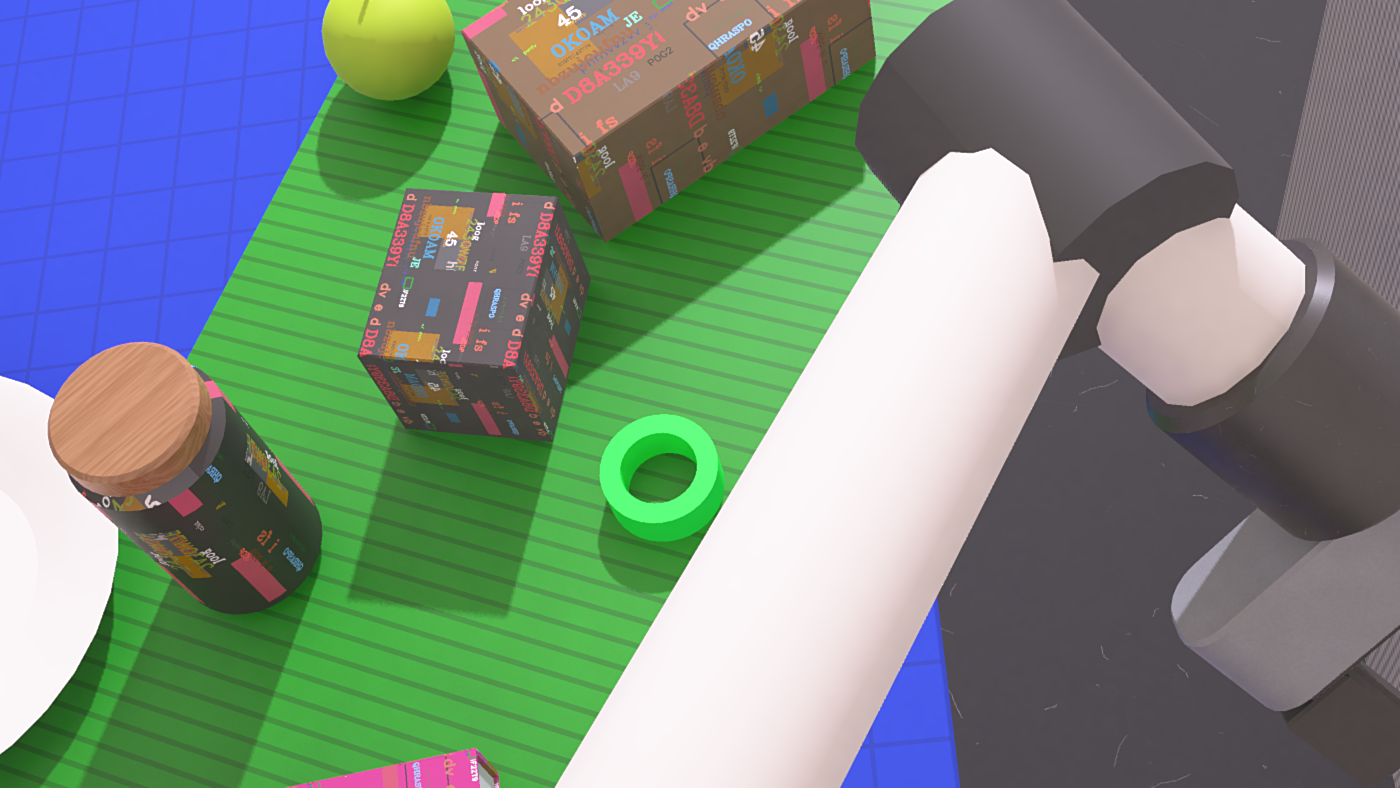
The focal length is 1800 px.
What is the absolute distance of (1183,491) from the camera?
1.628 meters

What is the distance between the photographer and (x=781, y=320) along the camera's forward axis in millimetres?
776

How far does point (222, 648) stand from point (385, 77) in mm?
271

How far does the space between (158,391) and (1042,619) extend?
3.557 feet

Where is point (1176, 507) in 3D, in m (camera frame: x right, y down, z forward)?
(0.429, 0.102, 1.622)

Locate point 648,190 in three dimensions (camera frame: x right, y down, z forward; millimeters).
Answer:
(-23, -90, 800)

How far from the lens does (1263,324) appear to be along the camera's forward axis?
457 mm

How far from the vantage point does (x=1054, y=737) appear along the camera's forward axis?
154.2cm

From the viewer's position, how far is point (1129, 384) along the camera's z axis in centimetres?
168.7

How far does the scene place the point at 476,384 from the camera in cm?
72.7

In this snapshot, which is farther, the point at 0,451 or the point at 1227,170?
the point at 0,451

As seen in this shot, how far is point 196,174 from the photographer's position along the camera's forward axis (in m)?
0.867

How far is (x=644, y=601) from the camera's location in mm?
725

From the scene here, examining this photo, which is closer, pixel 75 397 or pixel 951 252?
pixel 951 252

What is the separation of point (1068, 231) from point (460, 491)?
0.398 m

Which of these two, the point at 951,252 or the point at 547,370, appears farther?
the point at 547,370

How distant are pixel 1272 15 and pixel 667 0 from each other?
125.1 centimetres

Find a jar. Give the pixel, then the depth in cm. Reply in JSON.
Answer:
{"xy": [185, 477], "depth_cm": 65.4}
